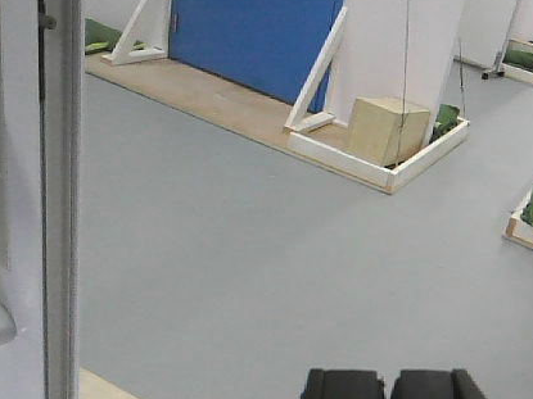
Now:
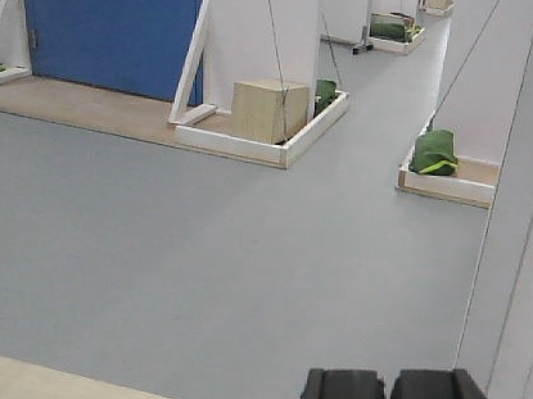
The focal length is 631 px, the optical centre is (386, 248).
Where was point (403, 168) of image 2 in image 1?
[515, 216]
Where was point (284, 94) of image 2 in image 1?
[404, 117]
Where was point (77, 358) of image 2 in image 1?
[137, 374]
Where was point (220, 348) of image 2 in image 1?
[283, 392]
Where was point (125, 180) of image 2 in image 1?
[229, 181]
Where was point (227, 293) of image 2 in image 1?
[304, 327]
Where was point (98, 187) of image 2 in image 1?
[202, 185]
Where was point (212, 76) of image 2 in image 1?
[336, 85]
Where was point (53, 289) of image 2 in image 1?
[133, 289]
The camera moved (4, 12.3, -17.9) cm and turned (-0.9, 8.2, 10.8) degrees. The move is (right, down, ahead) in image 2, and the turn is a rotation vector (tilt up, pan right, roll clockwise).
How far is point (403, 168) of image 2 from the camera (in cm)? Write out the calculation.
In image 1: (515, 216)
Lens distortion: small
Corrected for the turn = (515, 216) rotated by (0.9, -8.2, -10.8) degrees = (415, 192)
Disparity in y = 192 - 168 = 24 px
Pixels from centre = 192 - 248 = -56 px
Depth = (focal length * move down - pixels from centre * move ahead) / disparity = (631 * 12.3 - (-56) * (-17.9)) / 24 = (7761.3 - 1002.4) / 24 = 6758.9 / 24 = 281.6 cm
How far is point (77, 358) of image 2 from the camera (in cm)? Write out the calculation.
In image 1: (137, 374)
Lens distortion: small
Corrected for the turn = (137, 374) rotated by (0.9, -8.2, -10.8) degrees = (57, 428)
Disparity in y = 428 - 358 = 70 px
Pixels from centre = 428 - 248 = 180 px
Depth = (focal length * move down - pixels from centre * move ahead) / disparity = (631 * 12.3 - 180 * (-17.9)) / 70 = (7761.3 - (-3222)) / 70 = 10983.3 / 70 = 156.9 cm
